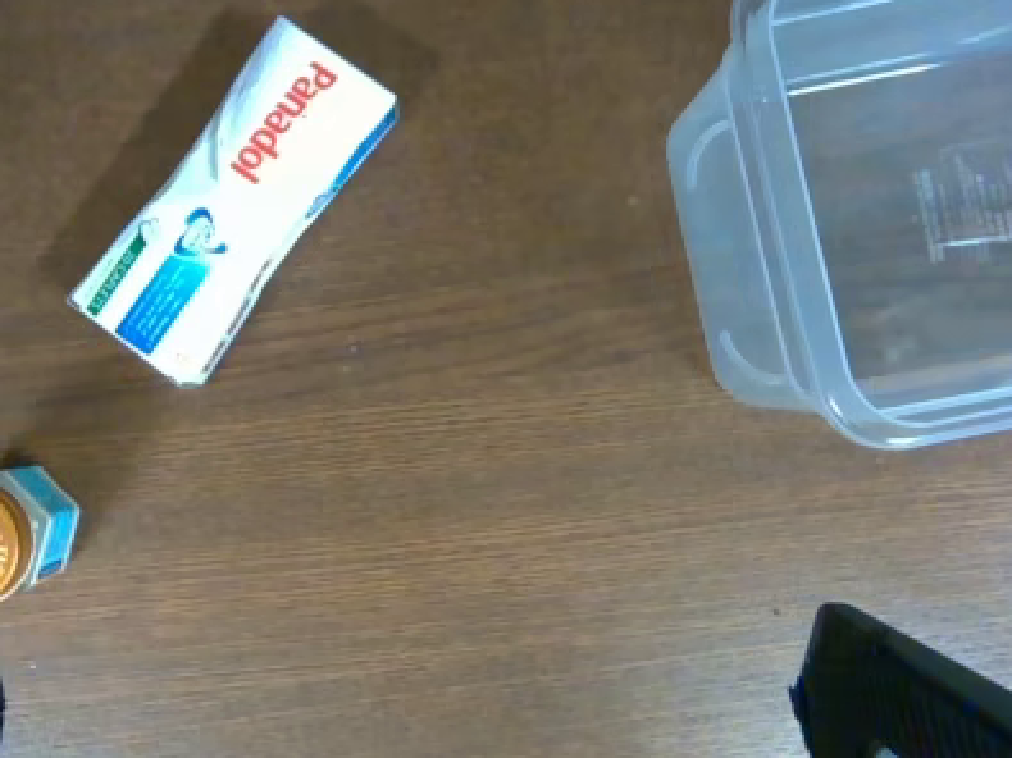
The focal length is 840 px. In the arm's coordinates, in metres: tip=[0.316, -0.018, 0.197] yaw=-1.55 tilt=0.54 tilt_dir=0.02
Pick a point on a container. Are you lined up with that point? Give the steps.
Container: at (949, 137)
Spot straight below the gripper: (402, 502)
Offset right in the picture ≈ 0.206 m
Offset up in the picture ≈ 0.139 m
Picture right, in the arm's axes = (cos(yaw), sin(yaw)) = (cos(-1.55), sin(-1.55)) = (0.021, -1.000)
Picture up, in the arm's axes = (-sin(yaw), cos(yaw)) = (1.000, 0.021)
Move = offset right × picture right + offset up × picture up = 0.206 × (0.021, -1.000) + 0.139 × (1.000, 0.021) = (0.143, -0.203) m
Goal = tip + move = (0.316, -0.018) + (0.143, -0.203) = (0.459, -0.221) m
Length of the move = √(0.143² + (-0.203)²) = 0.248 m
Lined up (within 0.02 m)? 0.248 ≥ 0.02, so no
